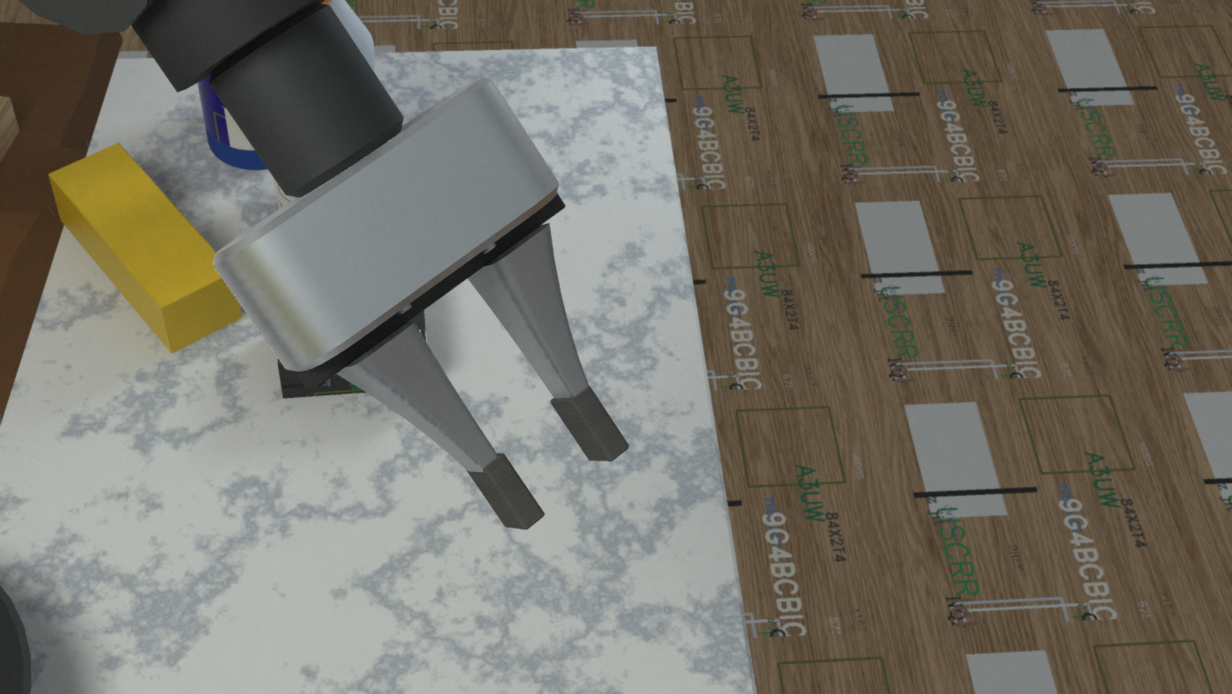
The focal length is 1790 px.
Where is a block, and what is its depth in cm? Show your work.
Pixel: (144, 247)
Edges: (107, 277), (182, 214)
Span in the image = √((182 − 107)² + (277 − 214)²) = 98 px
True span ≈ 5.0 cm
Distance = focal length × true span ÷ span in the image = 1790 × 5.0 ÷ 98 = 91.3 cm
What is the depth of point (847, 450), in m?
1.86
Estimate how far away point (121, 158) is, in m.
0.93
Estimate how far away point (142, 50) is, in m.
2.23
